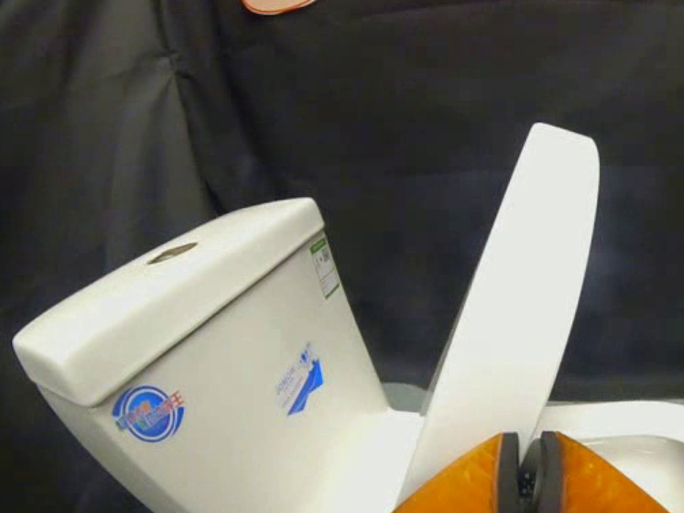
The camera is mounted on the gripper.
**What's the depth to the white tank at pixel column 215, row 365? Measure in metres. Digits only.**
0.344

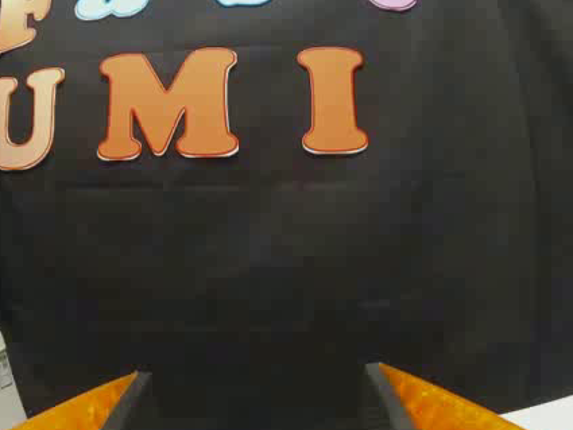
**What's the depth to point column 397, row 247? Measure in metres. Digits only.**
1.207

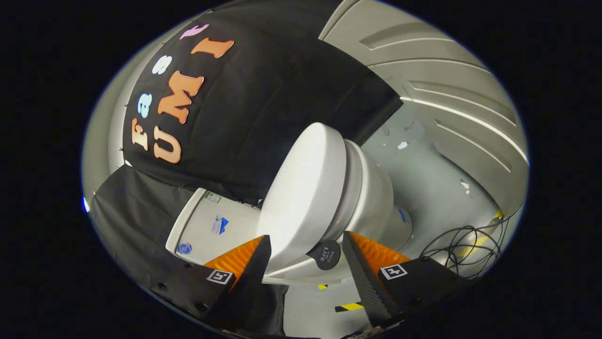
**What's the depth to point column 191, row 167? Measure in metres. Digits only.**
1.128

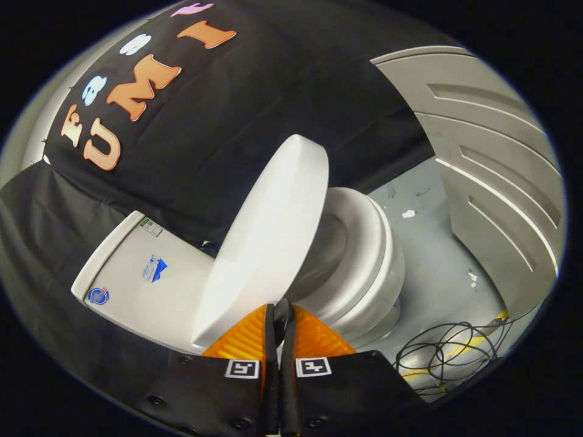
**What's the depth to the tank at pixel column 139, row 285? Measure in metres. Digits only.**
0.358

